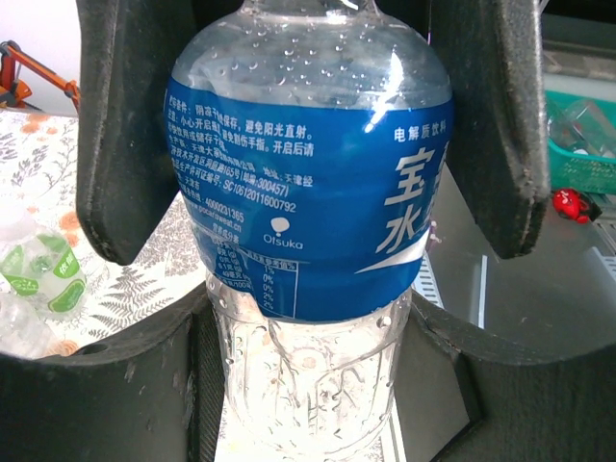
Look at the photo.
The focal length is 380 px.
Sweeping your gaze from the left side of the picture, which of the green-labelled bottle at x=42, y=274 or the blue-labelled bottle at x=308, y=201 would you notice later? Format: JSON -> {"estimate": "the blue-labelled bottle"}
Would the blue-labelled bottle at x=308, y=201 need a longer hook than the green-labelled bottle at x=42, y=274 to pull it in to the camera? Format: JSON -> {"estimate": "no"}
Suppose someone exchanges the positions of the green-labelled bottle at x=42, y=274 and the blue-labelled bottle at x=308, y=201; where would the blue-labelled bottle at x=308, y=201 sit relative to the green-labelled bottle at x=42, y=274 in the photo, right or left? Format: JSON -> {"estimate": "left"}
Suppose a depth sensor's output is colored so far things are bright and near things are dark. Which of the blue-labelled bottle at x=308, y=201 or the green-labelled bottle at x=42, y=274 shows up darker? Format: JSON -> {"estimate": "the blue-labelled bottle"}
